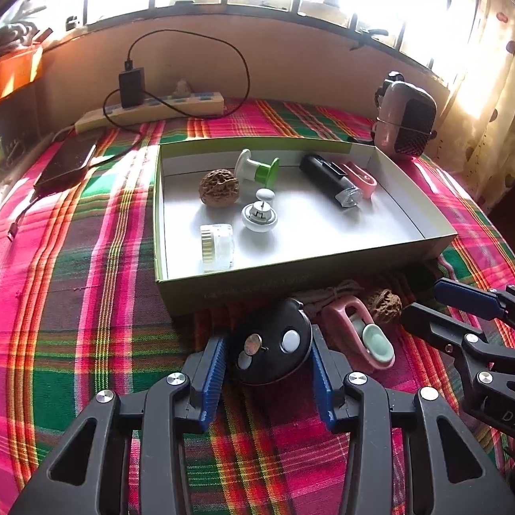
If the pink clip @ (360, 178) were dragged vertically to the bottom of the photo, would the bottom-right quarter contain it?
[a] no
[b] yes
[b] yes
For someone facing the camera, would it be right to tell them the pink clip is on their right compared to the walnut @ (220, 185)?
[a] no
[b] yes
[a] no
